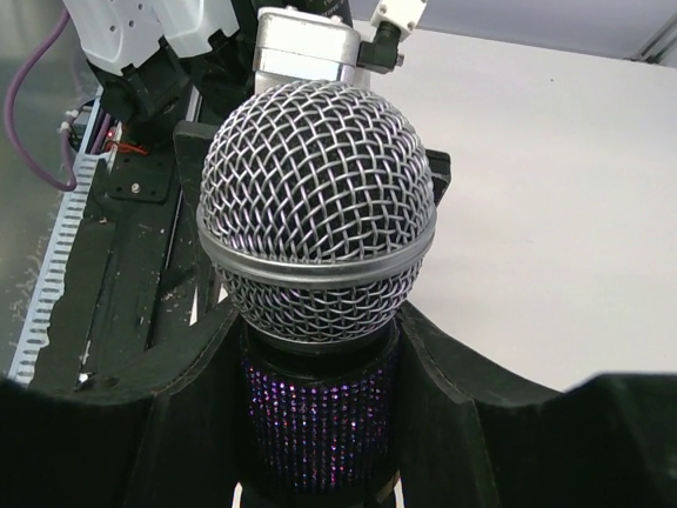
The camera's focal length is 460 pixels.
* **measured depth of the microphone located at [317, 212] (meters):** 0.082
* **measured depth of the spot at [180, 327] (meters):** 0.501
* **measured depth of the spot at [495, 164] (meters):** 0.631
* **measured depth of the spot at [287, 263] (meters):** 0.084
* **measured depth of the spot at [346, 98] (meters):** 0.091
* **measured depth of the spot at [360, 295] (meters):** 0.090
